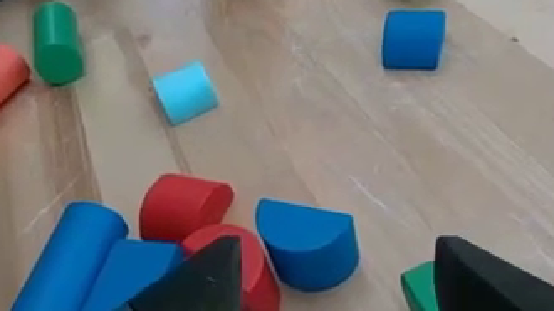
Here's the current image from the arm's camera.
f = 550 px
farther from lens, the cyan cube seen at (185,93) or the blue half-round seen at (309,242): cyan cube
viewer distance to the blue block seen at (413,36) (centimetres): 28.9
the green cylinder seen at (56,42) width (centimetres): 3.0
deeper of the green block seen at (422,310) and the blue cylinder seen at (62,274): blue cylinder
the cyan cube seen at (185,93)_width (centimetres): 3.2
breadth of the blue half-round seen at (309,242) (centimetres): 3.9
